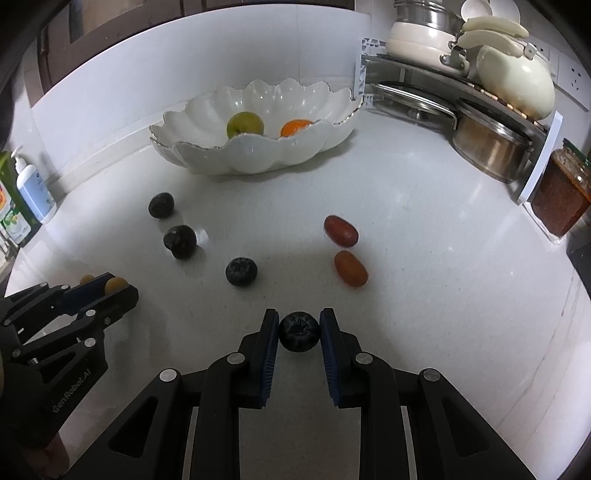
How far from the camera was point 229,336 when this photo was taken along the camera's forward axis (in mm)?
136

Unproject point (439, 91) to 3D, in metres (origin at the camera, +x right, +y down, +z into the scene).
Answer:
(0.356, -0.409, 0.385)

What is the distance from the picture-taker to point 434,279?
6.15 inches

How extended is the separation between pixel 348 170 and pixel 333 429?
24.6 centimetres

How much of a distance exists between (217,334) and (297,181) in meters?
0.170

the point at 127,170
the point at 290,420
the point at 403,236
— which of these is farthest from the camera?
the point at 127,170

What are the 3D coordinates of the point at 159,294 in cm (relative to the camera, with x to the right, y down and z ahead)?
(-11.1, 3.3, 15.5)

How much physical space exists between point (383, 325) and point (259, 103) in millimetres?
385

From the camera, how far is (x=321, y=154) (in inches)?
10.59

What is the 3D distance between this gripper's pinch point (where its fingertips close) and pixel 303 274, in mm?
40

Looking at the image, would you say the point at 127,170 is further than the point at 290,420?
Yes

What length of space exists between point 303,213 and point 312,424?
0.166 meters

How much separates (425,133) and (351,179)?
0.256 metres

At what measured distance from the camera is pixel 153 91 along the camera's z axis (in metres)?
0.283

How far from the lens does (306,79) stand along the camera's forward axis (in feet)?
1.288

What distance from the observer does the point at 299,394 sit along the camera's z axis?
0.371ft

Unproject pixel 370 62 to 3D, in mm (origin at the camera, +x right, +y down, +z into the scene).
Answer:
(157, -415, 348)

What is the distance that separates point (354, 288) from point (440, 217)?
0.130m

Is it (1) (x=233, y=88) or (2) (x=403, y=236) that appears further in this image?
(1) (x=233, y=88)

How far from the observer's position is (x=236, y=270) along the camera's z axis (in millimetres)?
151

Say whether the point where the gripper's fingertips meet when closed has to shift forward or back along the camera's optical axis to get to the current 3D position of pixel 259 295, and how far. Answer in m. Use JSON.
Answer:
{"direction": "forward", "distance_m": 0.025}

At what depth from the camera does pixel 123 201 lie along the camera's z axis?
0.237m

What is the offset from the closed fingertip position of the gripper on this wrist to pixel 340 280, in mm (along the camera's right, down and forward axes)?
(28, -17, 31)

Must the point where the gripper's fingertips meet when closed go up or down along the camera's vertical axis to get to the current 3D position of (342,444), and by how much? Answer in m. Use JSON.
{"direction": "down", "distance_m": 0.071}

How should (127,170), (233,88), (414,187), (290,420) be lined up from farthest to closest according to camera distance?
(233,88), (127,170), (414,187), (290,420)

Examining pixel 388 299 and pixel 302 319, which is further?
pixel 388 299

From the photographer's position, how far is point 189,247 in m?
0.168
